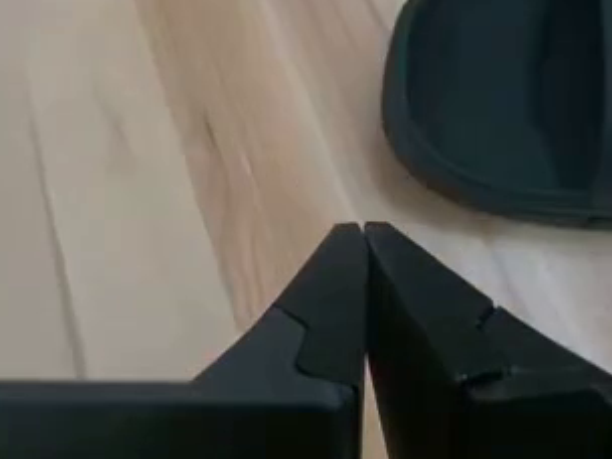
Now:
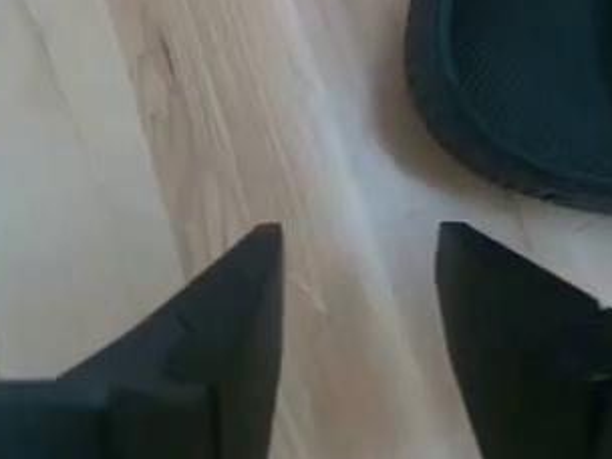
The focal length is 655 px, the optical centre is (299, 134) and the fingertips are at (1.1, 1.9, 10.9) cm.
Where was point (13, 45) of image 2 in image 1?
[98, 131]
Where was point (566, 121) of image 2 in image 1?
[504, 149]
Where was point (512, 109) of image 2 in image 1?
[462, 143]
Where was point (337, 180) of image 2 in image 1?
[341, 216]
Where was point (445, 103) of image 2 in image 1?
[411, 143]
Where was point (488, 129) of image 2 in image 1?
[450, 163]
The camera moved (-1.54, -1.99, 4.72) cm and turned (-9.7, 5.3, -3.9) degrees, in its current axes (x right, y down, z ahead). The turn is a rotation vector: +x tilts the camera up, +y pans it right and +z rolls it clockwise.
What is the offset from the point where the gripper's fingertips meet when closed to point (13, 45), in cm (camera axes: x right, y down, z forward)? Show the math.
Same point in image 1: (98, 131)
Lens distortion: small
Corrected for the turn = (98, 131) rotated by (9.7, -5.3, 3.9) degrees = (30, 0)
Parallax in y = 0 - 45 = -45 px
Pixels from centre = 0 - 134 = -134 px
Depth = (focal length · move down - pixels from centre · move ahead) / parallax = (655 · (-1.99) - (-134) · 4.72) / (-45) = (-1303.45 - (-632.48)) / (-45) = -670.97 / (-45) = 14.9 cm
Right of the camera = (x - centre x) · depth / focal length = (13 - 299) · 14.9 / 655 = -6.5 cm
Down from the camera = (y - centre y) · depth / focal length = (45 - 134) · 14.9 / 655 = -2.0 cm
From the fingertips = (right, down, depth) - fingertips = (-6.5, -2.0, 14.9) - (1.1, 1.9, 10.9) = (-7.6, -3.9, 4.0) cm
Between the fingers? no
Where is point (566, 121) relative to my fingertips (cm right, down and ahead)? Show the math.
Same point in image 1: (504, 149)
Lens distortion: small
Corrected for the turn = (504, 149) rotated by (9.7, -5.3, 3.9) degrees = (443, 50)
Parallax in x = 443 - 566 = -123 px
Pixels from centre = 443 - 299 = 144 px
Depth = (focal length · move right - pixels from centre · move ahead) / parallax = (655 · (-1.54) - 144 · 4.72) / (-123) = (-1008.7 - 679.68) / (-123) = -1688.38 / (-123) = 13.7 cm
Right of the camera = (x - centre x) · depth / focal length = (566 - 299) · 13.7 / 655 = 5.6 cm
Down from the camera = (y - centre y) · depth / focal length = (121 - 134) · 13.7 / 655 = -0.3 cm
From the fingertips = (right, down, depth) - fingertips = (5.6, -0.3, 13.7) - (1.1, 1.9, 10.9) = (4.5, -2.2, 2.8) cm
Between the fingers? no
